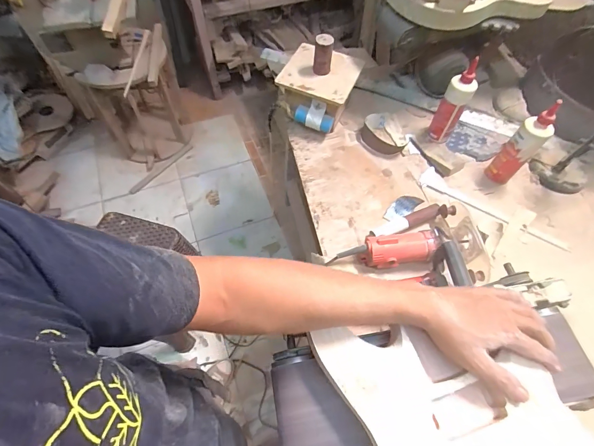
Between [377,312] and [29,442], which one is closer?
[29,442]

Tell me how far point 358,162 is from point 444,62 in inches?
16.10

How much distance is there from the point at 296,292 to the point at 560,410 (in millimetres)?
311

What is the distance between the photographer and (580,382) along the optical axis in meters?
0.407

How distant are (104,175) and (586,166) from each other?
194.8 cm

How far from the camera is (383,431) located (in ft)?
1.117

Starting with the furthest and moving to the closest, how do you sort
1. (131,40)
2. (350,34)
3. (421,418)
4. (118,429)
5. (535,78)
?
(350,34)
(131,40)
(535,78)
(421,418)
(118,429)

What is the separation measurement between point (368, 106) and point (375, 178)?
288 millimetres

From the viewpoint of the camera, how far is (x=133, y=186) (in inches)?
65.88

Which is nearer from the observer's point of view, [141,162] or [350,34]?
[141,162]

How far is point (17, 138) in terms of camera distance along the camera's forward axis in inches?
56.00

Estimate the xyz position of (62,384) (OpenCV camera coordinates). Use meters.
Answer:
(-0.129, 0.088, 0.179)

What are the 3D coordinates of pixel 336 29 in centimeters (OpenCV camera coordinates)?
(24.7, -120.1, 202.7)

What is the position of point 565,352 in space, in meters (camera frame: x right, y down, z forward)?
(0.350, 0.169, 0.425)

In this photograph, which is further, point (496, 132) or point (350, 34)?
point (350, 34)

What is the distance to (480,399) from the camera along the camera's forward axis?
0.367 metres

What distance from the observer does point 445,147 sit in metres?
0.956

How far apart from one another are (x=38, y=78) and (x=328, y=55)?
1528 millimetres

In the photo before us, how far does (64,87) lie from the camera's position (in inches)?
65.01

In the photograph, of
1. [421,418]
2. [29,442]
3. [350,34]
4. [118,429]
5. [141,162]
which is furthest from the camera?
[350,34]

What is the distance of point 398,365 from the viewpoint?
36.9 cm

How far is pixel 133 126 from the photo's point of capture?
1.777 m

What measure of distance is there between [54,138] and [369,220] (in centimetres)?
165.4
